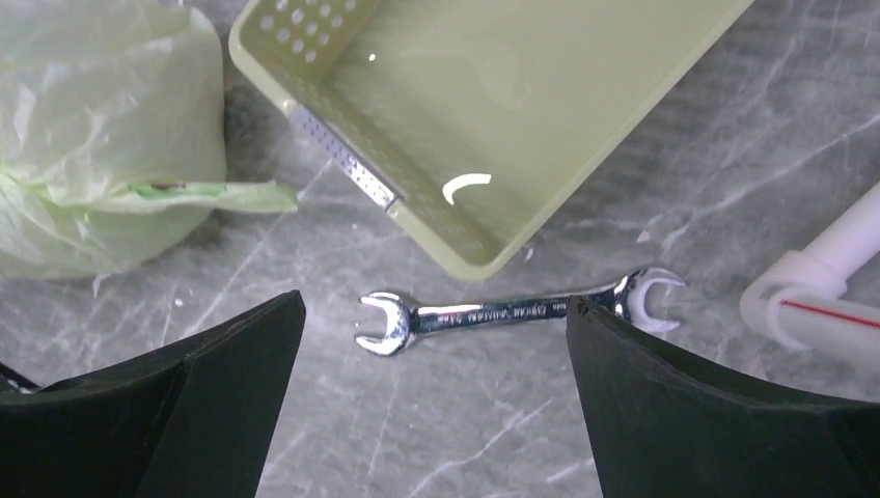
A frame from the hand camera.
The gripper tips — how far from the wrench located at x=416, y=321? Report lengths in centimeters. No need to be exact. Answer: Around 18 cm to the wrench located at x=416, y=321.
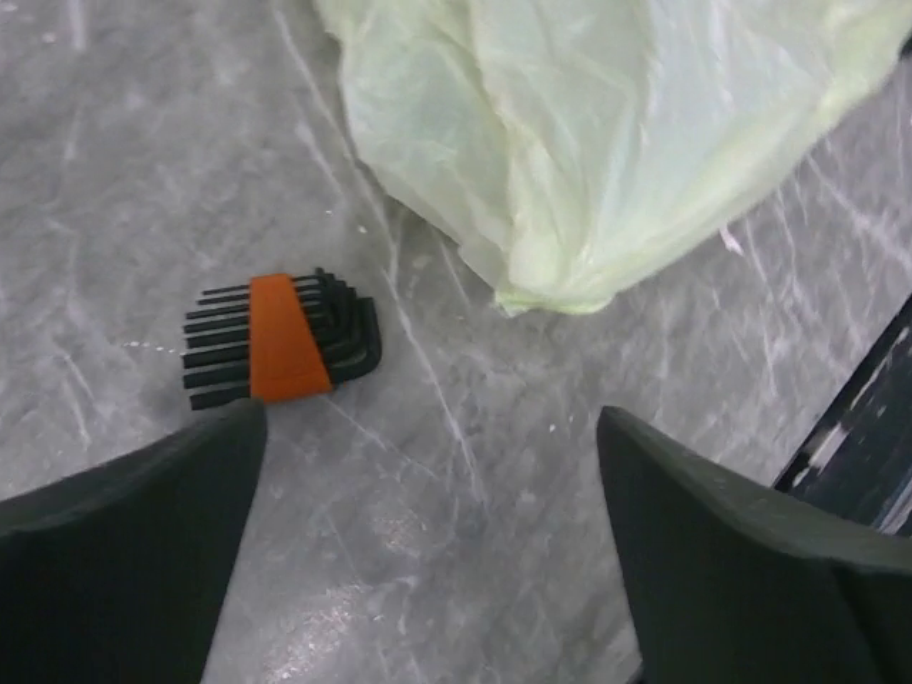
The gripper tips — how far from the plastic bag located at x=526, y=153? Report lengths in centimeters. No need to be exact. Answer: Around 11 cm to the plastic bag located at x=526, y=153.
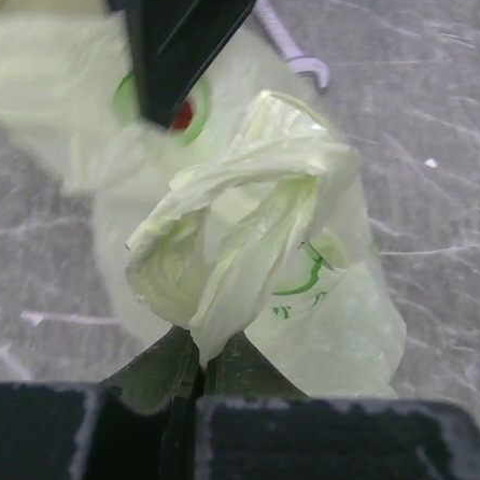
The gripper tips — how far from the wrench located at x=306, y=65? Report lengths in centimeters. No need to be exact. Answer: Around 39 cm to the wrench located at x=306, y=65.
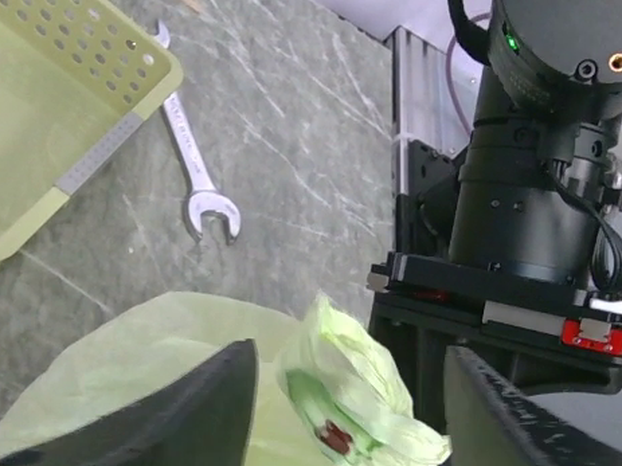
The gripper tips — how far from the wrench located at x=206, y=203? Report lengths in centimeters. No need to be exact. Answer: Around 37 cm to the wrench located at x=206, y=203.
